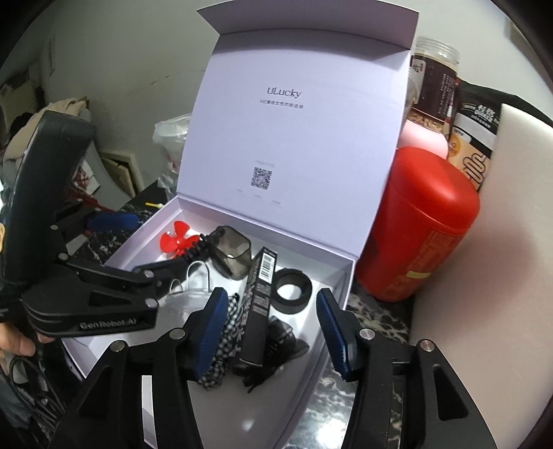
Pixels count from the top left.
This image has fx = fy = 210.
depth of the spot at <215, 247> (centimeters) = 21.0
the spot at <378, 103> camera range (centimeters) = 14.4
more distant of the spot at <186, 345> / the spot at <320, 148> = spot at <320, 148>
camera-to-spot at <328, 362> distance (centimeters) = 17.5
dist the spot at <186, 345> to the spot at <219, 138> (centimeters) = 20.3
